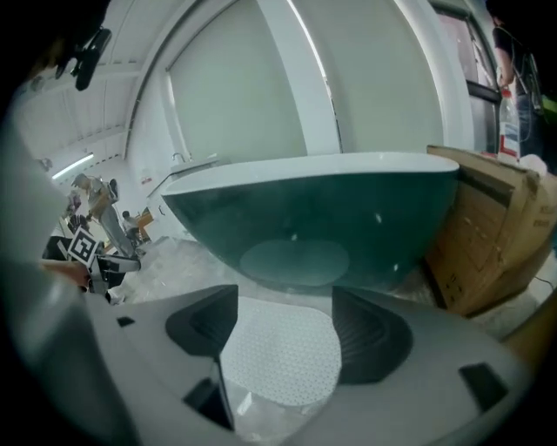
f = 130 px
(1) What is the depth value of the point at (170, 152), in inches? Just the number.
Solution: 52.7
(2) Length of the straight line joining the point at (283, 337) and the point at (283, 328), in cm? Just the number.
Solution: 3.7
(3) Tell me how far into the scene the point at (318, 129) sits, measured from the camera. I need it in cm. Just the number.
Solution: 70.3
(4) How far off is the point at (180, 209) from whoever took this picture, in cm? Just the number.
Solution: 41.1
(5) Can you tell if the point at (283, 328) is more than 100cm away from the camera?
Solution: No
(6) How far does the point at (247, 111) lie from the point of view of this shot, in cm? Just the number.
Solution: 91.6
